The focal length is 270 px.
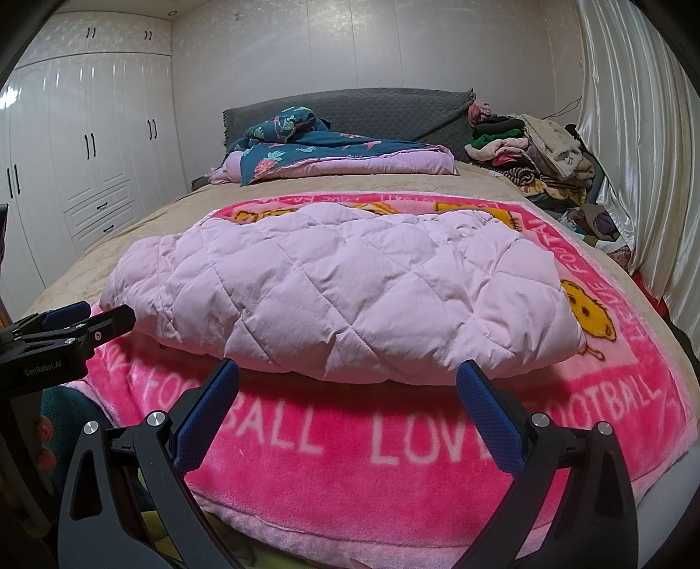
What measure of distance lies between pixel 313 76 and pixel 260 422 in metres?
2.55

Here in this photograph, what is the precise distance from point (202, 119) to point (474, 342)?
3061 mm

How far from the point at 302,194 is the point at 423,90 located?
174.8cm

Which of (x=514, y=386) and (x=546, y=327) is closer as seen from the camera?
(x=546, y=327)

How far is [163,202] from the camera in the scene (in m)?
2.24

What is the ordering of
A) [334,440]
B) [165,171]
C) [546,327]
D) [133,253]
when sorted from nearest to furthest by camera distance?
[546,327], [334,440], [133,253], [165,171]

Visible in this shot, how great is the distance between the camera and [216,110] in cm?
204.1

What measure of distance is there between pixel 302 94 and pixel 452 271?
7.817ft

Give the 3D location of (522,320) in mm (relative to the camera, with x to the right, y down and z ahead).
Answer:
(136, 28, 179)

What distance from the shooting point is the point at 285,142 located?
1483 mm

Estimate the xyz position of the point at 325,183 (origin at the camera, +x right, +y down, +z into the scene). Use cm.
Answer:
(-11.0, -45.5, 115.5)

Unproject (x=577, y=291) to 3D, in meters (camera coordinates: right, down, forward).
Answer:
(0.365, 0.011, 0.316)

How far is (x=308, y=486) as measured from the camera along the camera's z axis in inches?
6.41

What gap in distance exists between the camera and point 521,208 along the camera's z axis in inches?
27.82

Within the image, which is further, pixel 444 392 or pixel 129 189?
pixel 129 189

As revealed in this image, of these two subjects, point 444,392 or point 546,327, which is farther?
point 444,392

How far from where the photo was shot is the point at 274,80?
186.8 cm

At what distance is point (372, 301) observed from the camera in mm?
219

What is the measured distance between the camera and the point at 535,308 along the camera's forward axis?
0.18 metres

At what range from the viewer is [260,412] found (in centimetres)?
22.2

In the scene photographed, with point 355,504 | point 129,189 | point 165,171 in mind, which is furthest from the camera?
point 165,171

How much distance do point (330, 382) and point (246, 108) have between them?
2555 millimetres

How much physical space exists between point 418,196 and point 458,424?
2.379 ft
